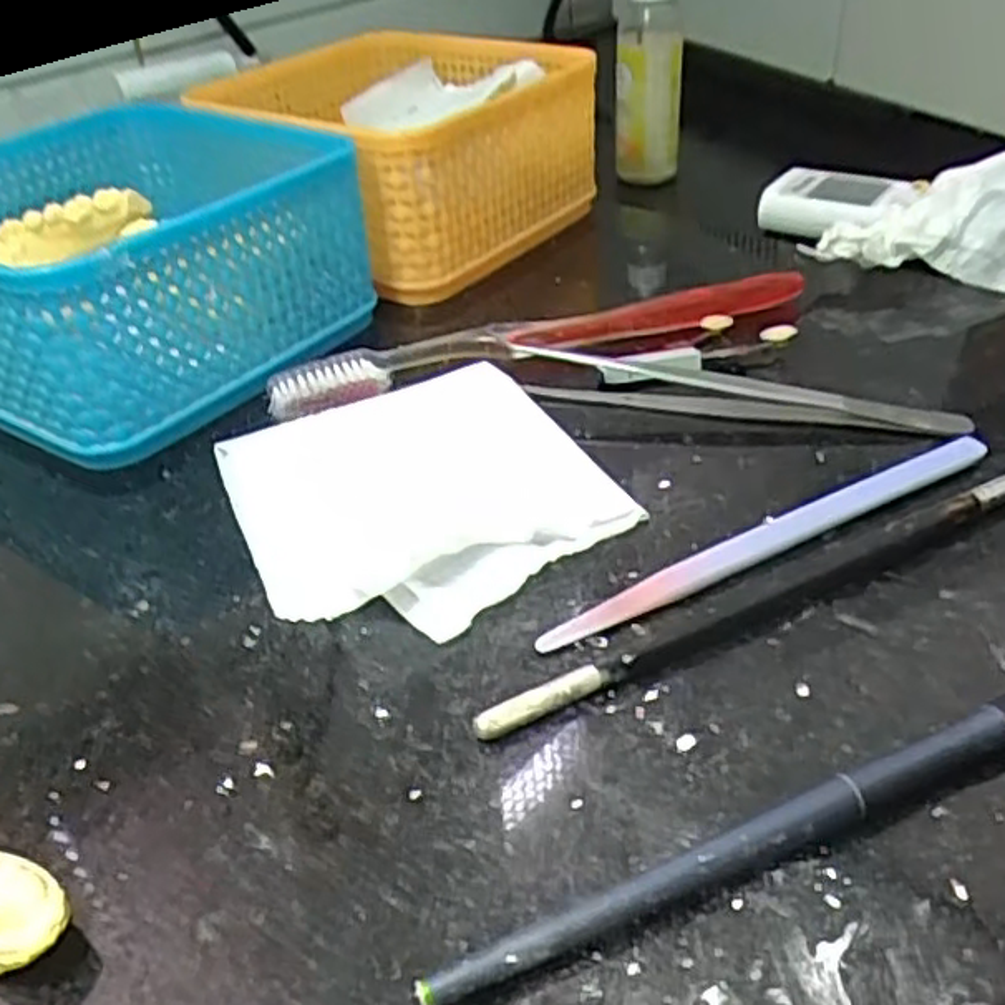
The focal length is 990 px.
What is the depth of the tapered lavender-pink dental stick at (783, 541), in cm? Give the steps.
Opposite edges: (536, 646), (983, 442)
Actual size across the view ≈ 12.3 cm
Size in pixels = √((983 − 536)² + (646 − 442)²) = 491 px
Distance from the camera = focal length × actual size / size in pixels = 990 × 12.3 / 491 = 24.8 cm
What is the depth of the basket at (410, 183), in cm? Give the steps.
Opposite edges: (182, 100), (596, 100)
Actual size across the view ≈ 17.6 cm
Size in pixels = 596 − 182 = 414 px
Distance from the camera = focal length × actual size / size in pixels = 990 × 17.6 / 414 = 42.1 cm
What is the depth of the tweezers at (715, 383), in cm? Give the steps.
Opposite edges: (511, 348), (974, 429)
Actual size across the view ≈ 14.1 cm
Size in pixels = √((974 − 511)² + (429 − 348)²) = 470 px
Distance from the camera = focal length × actual size / size in pixels = 990 × 14.1 / 470 = 29.7 cm
